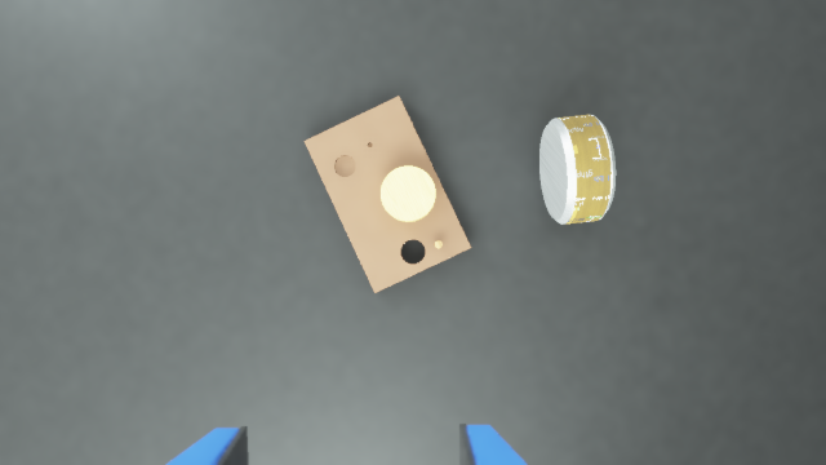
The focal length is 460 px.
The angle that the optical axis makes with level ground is 88°.
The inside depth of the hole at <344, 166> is 0.4cm.
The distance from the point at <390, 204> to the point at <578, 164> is 15.2cm.
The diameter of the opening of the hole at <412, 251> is 2.2cm.
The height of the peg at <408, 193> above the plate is 1.5cm.
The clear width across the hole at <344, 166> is 1.9cm.
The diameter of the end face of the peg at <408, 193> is 4.7cm.
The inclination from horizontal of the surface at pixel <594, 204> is 48°.
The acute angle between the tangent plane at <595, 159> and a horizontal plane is 1°.
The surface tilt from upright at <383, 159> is 90°.
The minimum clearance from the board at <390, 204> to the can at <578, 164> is 7.2cm.
